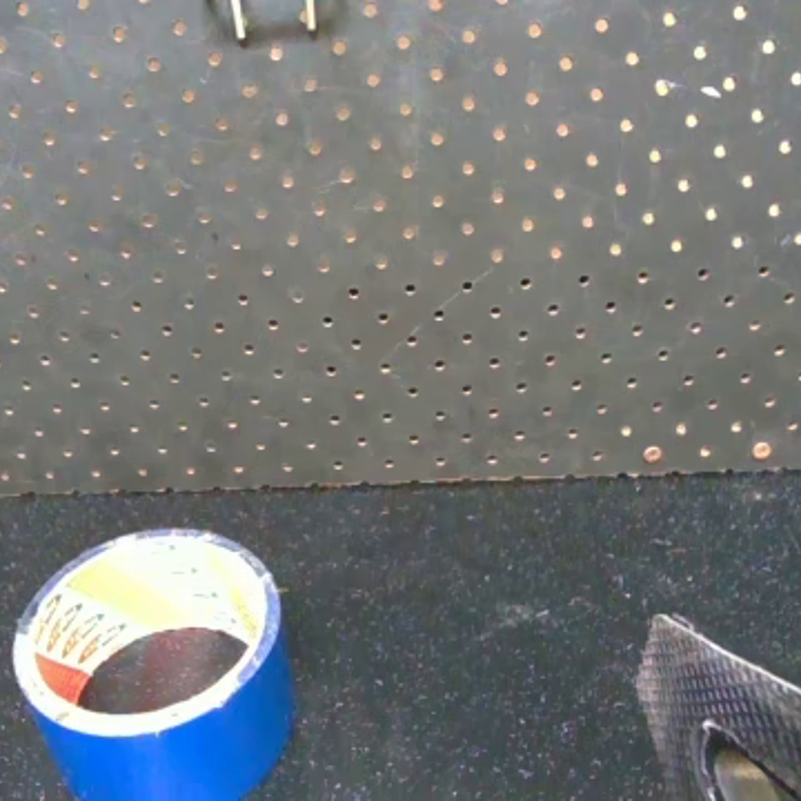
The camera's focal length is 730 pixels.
Laying a cloth over one half of the frame, right or left, which half leaves the blue tape roll covered? left
If I flick the blue tape roll sideways toward whichever left-or-right border of the image is farthest, does it go left or right? right
